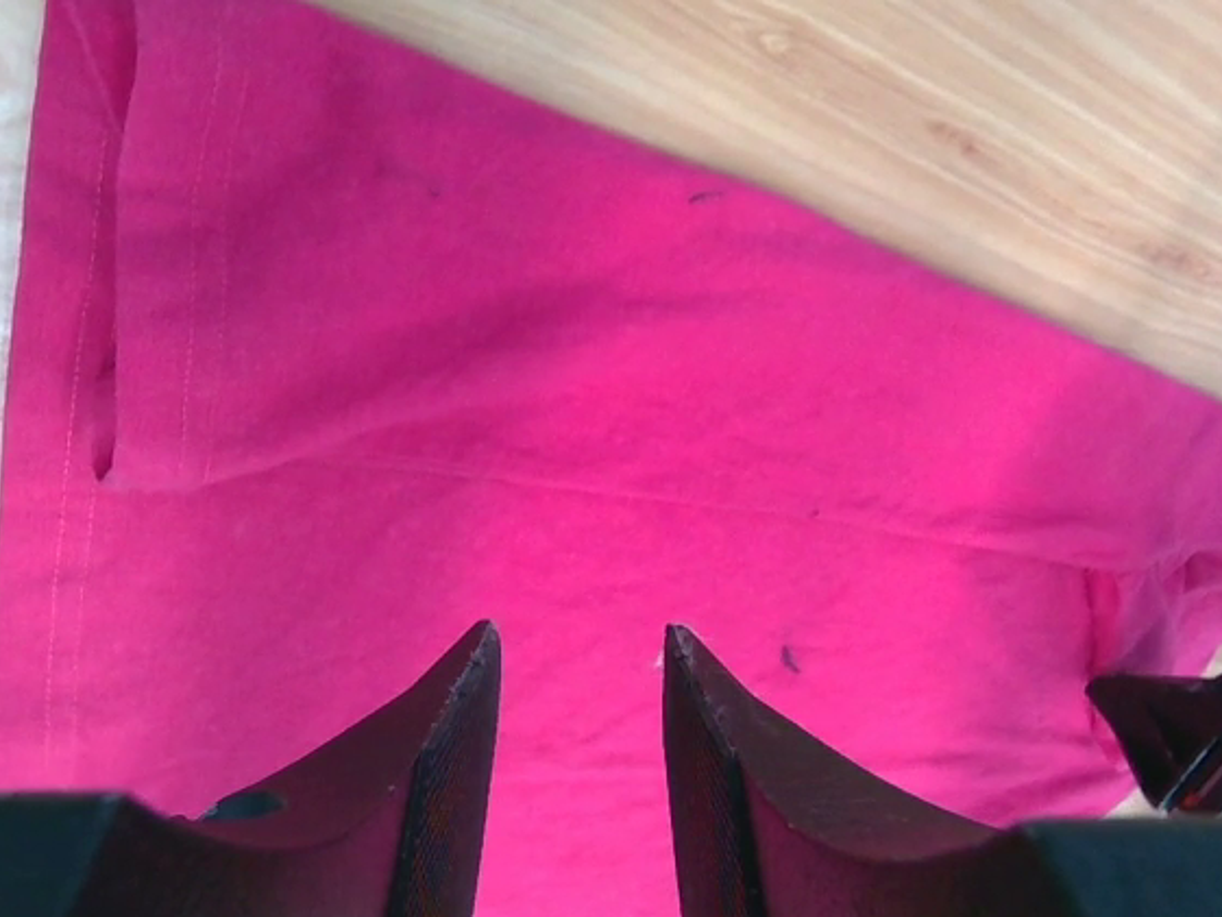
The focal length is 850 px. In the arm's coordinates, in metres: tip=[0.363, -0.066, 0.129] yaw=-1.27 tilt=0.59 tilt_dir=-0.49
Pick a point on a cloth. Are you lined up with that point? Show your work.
Cloth: pixel (399, 358)
Spot straight below the gripper: (407, 435)
Offset right in the image: about -0.001 m
Offset up in the image: about 0.023 m
Image right, in the arm's axes = (cos(yaw), sin(yaw)) = (cos(-1.27), sin(-1.27)) = (0.296, -0.955)
Image up, in the arm's axes = (-sin(yaw), cos(yaw)) = (0.955, 0.296)
Move = offset right * image right + offset up * image up = -0.001 * (0.296, -0.955) + 0.023 * (0.955, 0.296) = (0.022, 0.008) m
Goal = tip + move = (0.363, -0.066) + (0.022, 0.008) = (0.385, -0.058) m
Distance to move = sqrt(0.022^2 + 0.008^2) = 0.023 m
Lined up (within 0.02 m)? 0.023 >= 0.02, so no
